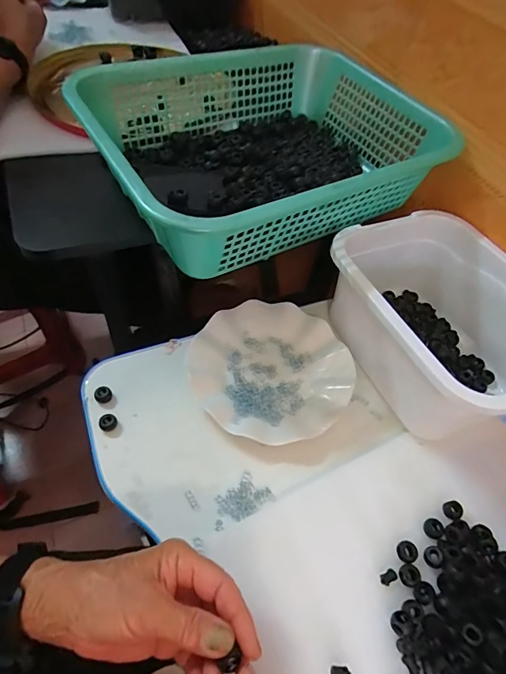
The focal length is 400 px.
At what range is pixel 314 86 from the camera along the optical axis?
57.7 centimetres

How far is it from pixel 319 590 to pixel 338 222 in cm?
37.2

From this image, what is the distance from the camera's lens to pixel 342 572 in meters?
0.353

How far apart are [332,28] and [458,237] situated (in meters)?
0.706

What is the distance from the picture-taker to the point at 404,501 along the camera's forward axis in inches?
15.31

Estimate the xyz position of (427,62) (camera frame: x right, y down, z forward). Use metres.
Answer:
(0.215, -0.340, 0.491)

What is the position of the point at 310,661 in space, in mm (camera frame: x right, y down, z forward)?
(46, 262, 320)

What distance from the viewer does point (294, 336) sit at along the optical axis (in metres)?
0.500

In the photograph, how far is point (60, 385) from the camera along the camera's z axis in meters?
1.161

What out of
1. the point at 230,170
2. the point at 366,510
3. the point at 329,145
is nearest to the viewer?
the point at 366,510

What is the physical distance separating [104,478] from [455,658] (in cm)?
32.8

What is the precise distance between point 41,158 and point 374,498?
1.855ft

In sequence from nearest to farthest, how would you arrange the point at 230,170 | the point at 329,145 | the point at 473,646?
1. the point at 473,646
2. the point at 230,170
3. the point at 329,145

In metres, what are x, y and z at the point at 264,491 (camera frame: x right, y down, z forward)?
(0.011, 0.152, 0.391)

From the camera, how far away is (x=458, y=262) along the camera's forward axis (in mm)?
500

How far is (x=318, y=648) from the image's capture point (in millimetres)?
325

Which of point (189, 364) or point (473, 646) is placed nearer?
point (473, 646)

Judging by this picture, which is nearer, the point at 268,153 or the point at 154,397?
the point at 154,397

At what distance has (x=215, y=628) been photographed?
259mm

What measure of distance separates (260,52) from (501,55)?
0.291 meters

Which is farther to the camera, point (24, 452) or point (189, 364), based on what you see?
point (24, 452)

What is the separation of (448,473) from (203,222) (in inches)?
13.69

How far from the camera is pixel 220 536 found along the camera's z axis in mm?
363
